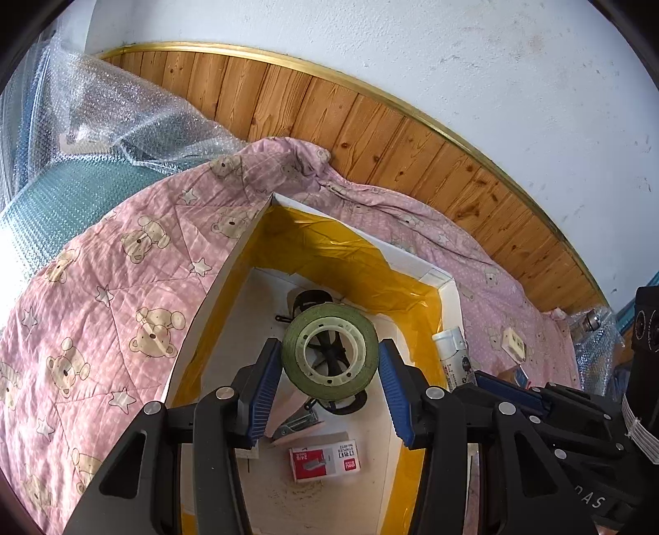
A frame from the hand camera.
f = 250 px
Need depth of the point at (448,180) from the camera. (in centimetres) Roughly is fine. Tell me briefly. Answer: That's 45 centimetres.
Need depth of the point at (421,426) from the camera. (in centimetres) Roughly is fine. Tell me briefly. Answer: That's 7 centimetres.
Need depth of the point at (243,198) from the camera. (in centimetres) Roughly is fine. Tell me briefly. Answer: That's 37 centimetres.
